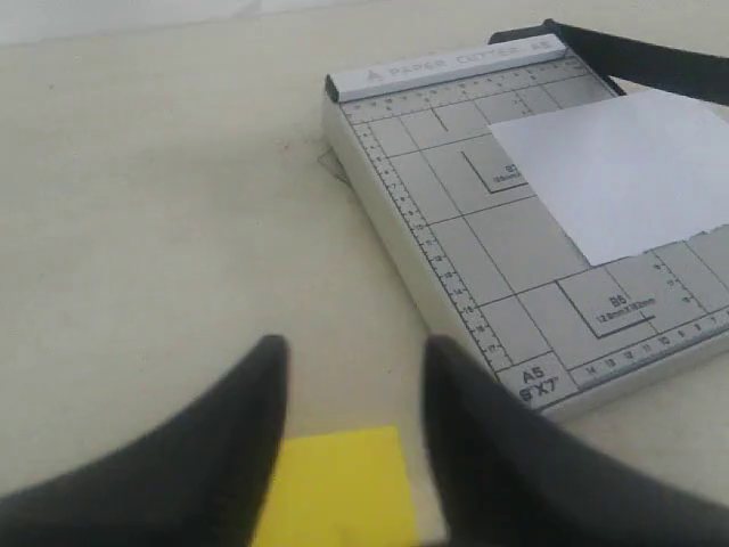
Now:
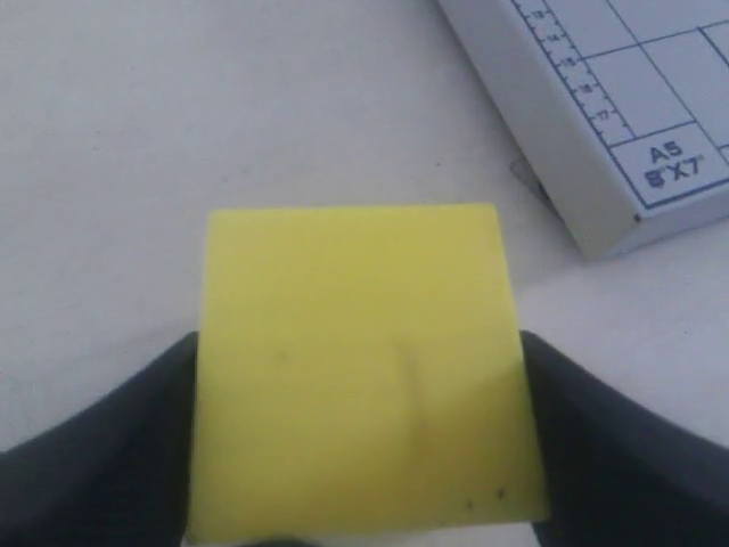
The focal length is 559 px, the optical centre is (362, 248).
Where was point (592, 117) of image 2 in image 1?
[485, 350]
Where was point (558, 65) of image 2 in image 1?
[462, 312]
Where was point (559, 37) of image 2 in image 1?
[462, 291]
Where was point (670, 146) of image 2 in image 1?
[536, 370]
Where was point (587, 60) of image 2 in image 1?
[480, 308]
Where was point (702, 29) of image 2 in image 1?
[557, 281]
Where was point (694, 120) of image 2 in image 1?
[552, 350]
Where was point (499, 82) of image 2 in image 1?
[428, 313]
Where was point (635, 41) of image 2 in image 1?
[512, 292]
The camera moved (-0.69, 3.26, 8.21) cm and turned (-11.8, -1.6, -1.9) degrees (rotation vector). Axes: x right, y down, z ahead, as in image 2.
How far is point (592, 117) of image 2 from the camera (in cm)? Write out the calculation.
Same point in image 1: (485, 350)
Lens distortion: small
Without the rotation = (485, 350) rotated by (11.8, 1.6, 1.9) degrees = (498, 238)
Shift in y = 238 − 117 = 121 px
Pixels from centre = 238 − 248 = -10 px
Depth = (focal length × move down − pixels from centre × move ahead) / shift = (559 × 3.26 − (-10) × 8.21) / 121 = (1822.34 − (-82.1)) / 121 = 1904.44 / 121 = 15.7 cm
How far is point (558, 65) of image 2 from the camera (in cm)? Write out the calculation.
Same point in image 1: (462, 312)
Lens distortion: small
Without the rotation = (462, 312) rotated by (11.8, 1.6, 1.9) degrees = (478, 200)
Shift in y = 200 − 65 = 135 px
Pixels from centre = 200 − 248 = -48 px
Depth = (focal length × move down − pixels from centre × move ahead) / shift = (559 × 3.26 − (-48) × 8.21) / 135 = (1822.34 − (-394.08)) / 135 = 2216.42 / 135 = 16.4 cm
